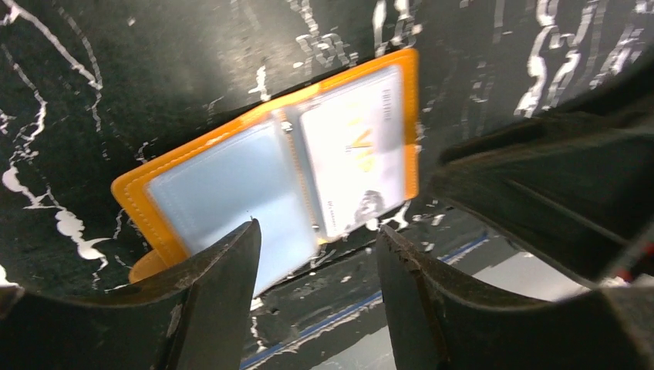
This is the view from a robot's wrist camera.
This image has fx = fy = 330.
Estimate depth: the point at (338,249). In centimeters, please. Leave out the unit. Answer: 23.8
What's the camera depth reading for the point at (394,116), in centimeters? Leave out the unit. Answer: 18.3
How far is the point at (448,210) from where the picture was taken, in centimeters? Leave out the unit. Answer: 29.0
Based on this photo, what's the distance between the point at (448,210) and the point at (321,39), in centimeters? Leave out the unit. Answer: 19.5
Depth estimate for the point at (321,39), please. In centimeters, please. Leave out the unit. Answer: 15.5
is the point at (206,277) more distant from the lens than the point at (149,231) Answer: no
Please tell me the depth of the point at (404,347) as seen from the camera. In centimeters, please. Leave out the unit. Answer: 9.7
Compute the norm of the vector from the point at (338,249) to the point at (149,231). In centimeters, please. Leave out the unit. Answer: 12.8
